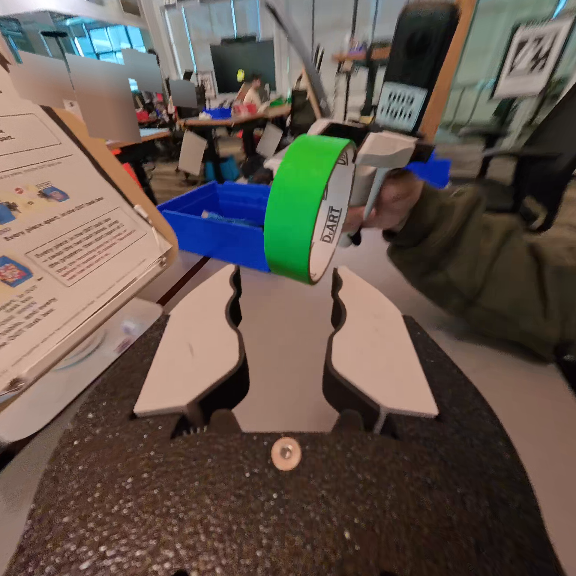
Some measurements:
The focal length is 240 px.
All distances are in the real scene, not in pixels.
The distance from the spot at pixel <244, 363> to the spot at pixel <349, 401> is 3.3 centimetres.
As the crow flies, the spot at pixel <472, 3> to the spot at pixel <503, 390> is 410.1 centimetres.
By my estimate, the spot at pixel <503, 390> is 28.8 centimetres from the camera.
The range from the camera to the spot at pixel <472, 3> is 248.3 centimetres.
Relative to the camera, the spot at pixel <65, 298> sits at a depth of 25.2 centimetres.
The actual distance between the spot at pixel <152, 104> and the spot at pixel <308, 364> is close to 515.0 centimetres.
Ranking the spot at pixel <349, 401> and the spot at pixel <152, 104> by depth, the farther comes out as the spot at pixel <152, 104>.
